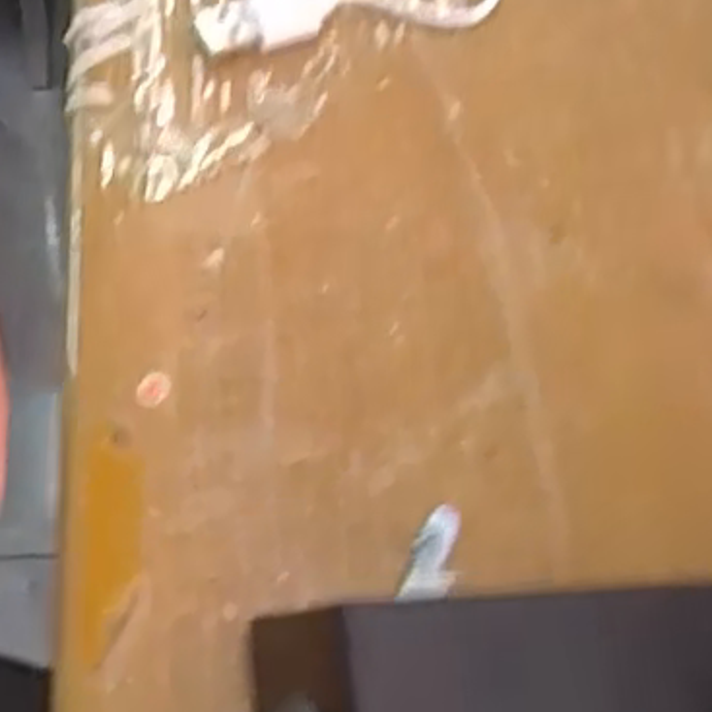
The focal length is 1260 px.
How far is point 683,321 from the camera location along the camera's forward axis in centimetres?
27.7

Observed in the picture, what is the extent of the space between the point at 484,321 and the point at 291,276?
0.135 feet

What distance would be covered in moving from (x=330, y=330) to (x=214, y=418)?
31mm

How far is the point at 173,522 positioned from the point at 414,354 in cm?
6.0

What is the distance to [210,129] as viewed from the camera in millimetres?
281

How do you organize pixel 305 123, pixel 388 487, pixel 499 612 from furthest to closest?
pixel 305 123 > pixel 388 487 > pixel 499 612

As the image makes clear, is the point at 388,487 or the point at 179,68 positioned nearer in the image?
the point at 388,487

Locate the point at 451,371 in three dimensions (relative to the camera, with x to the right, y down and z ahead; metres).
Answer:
(0.019, 0.003, 0.262)

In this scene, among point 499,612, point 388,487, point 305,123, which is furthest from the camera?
point 305,123

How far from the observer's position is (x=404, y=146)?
0.929 ft

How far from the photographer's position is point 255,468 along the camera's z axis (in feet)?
0.813

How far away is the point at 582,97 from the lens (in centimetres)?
29.9

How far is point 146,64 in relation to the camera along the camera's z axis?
287 mm

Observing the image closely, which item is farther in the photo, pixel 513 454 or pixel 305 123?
pixel 305 123

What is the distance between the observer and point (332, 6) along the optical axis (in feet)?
0.968

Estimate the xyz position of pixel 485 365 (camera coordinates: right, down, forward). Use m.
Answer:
(0.026, 0.002, 0.265)

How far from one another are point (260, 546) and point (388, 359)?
47 mm

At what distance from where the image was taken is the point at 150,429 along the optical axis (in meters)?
0.249

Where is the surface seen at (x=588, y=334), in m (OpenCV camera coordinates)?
(0.048, -0.005, 0.272)

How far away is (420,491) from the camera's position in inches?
9.88

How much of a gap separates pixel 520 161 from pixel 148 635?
0.133 meters

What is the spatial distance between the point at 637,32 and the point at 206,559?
169 mm

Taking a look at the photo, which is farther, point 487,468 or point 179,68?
point 179,68
